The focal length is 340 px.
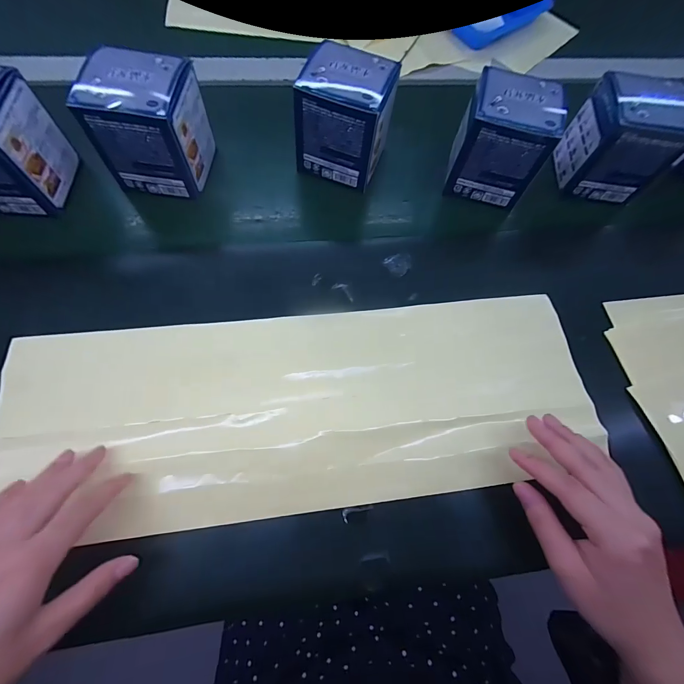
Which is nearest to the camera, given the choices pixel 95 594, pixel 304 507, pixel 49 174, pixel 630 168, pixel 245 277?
pixel 95 594

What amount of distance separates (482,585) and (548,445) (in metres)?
0.238

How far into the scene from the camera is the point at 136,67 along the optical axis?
292 millimetres

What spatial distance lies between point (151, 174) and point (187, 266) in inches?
6.59

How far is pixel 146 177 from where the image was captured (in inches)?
13.34

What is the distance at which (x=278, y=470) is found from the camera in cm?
29.3

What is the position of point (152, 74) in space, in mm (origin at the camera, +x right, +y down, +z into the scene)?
(-160, -227, 292)

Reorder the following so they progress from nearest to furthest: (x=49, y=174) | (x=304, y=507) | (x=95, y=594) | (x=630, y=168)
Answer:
(x=95, y=594) < (x=304, y=507) < (x=49, y=174) < (x=630, y=168)

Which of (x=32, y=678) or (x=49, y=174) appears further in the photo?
(x=32, y=678)

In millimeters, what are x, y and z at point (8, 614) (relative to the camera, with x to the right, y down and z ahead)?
(-160, 131, 166)

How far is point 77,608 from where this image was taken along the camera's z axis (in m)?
0.191

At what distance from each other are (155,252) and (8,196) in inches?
5.87

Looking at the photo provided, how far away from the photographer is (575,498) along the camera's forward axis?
0.720ft

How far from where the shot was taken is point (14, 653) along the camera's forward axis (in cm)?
16.5

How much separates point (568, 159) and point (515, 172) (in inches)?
4.02

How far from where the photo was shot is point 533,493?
0.241m

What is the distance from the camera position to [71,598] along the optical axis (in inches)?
7.52

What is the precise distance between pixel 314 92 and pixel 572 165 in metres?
0.292

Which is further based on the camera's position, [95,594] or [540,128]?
[540,128]

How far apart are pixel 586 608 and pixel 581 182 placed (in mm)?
398

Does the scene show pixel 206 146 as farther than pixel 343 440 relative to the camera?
Yes

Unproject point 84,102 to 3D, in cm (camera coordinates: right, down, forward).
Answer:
(-20.9, -19.4, 27.9)

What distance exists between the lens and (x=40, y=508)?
202mm
